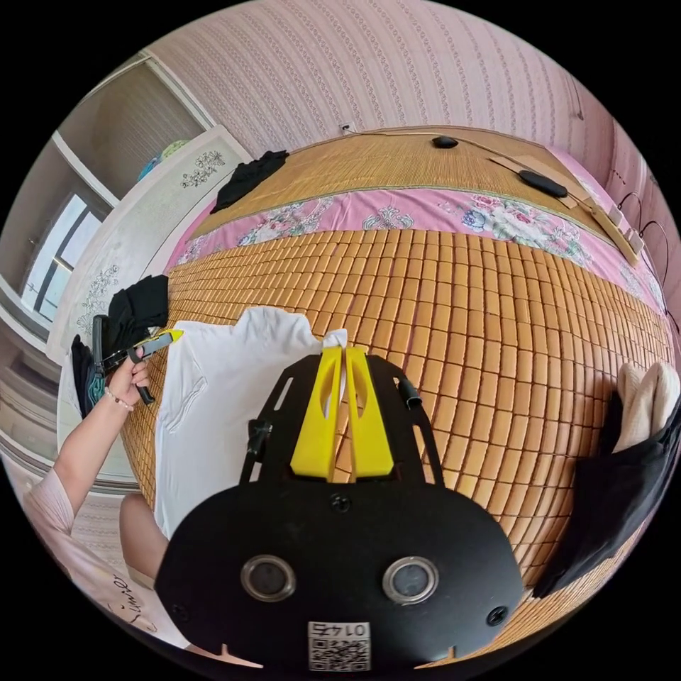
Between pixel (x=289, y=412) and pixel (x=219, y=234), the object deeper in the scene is pixel (x=219, y=234).
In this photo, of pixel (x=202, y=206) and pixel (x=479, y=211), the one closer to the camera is pixel (x=479, y=211).
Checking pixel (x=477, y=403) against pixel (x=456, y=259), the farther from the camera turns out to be pixel (x=456, y=259).
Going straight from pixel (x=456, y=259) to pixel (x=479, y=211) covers eighteen centimetres.
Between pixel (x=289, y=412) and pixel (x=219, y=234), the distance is ninety-two centimetres.
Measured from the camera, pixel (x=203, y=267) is sixty centimetres away.
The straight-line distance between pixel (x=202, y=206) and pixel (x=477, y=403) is one hundred fifty-nine centimetres.
